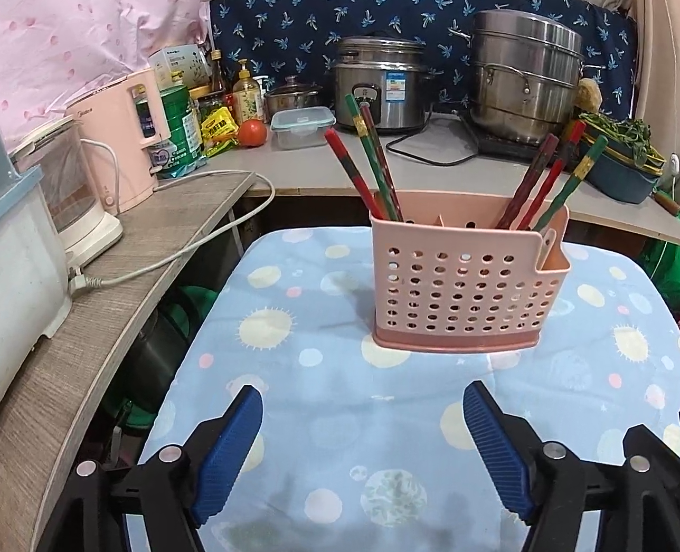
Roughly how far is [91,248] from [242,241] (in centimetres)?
36.1

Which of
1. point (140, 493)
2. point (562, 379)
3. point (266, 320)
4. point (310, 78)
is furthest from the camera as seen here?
point (310, 78)

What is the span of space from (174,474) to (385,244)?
0.712 ft

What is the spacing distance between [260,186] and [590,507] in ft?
1.99

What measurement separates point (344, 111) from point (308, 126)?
13.4 centimetres

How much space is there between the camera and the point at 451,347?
1.015ft

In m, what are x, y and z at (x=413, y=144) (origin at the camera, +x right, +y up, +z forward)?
(0.169, 0.311, 0.708)

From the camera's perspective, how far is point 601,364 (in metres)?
0.26

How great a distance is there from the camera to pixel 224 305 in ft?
1.30

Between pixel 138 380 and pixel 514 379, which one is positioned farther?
pixel 138 380

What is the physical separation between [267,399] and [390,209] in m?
0.21

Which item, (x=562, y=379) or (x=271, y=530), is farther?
(x=562, y=379)

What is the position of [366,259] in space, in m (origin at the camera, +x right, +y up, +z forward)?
(0.036, 0.023, 0.442)

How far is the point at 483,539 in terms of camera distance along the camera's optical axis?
167 millimetres

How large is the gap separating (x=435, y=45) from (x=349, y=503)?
111.3cm

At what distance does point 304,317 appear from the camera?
36.7cm

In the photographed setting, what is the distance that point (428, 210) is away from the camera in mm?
287

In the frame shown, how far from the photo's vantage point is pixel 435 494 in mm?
204

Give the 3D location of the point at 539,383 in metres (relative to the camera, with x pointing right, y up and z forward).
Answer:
(0.197, -0.104, 0.264)

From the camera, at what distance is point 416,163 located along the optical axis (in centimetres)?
61.7

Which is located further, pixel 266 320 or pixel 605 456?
pixel 266 320

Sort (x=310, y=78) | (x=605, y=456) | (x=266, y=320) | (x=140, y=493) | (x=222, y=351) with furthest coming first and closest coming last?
(x=310, y=78)
(x=266, y=320)
(x=222, y=351)
(x=605, y=456)
(x=140, y=493)

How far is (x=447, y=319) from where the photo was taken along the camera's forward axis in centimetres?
28.8
